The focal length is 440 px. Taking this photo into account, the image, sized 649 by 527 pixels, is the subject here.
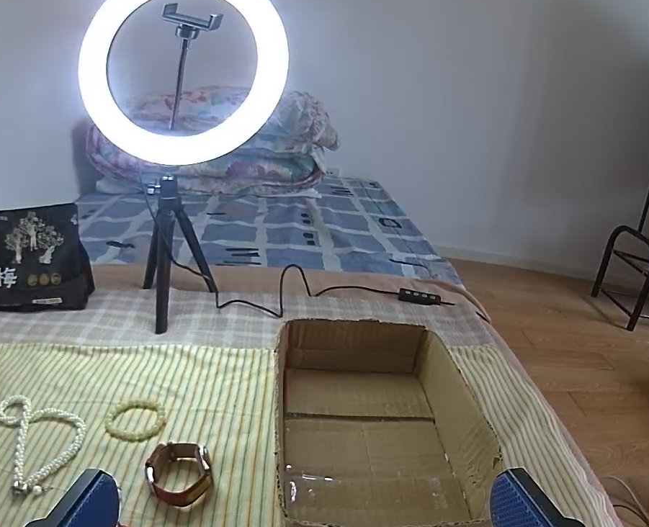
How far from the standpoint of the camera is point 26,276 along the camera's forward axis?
538mm

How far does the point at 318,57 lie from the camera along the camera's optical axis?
1.621 meters

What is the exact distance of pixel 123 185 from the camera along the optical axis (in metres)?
1.242

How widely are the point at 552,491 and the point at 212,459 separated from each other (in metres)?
0.322

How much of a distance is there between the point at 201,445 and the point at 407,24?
171.8cm

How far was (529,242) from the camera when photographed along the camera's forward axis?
77.44 inches

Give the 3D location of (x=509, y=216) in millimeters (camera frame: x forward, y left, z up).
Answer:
(1913, -843, 241)

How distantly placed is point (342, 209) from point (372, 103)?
2.140 feet

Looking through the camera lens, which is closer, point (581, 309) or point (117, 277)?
point (117, 277)

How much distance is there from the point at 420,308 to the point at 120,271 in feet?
1.621

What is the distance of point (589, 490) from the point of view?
0.343 metres

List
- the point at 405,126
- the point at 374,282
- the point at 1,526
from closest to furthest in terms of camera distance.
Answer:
the point at 1,526 → the point at 374,282 → the point at 405,126

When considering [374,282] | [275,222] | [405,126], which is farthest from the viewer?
[405,126]

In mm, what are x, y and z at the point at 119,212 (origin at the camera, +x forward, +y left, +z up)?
(1079, 533, 152)

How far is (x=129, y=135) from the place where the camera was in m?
0.510

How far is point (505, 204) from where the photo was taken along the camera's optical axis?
189.2cm

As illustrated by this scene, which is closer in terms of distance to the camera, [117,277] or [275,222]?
[117,277]

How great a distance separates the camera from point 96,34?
441mm

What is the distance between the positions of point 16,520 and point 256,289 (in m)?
0.479

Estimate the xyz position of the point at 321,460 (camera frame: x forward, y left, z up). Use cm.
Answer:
(35.9, 0.2, -17.0)

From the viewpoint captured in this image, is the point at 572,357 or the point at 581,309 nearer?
the point at 572,357

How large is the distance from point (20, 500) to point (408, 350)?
1.394 feet

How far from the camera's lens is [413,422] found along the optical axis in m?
0.417
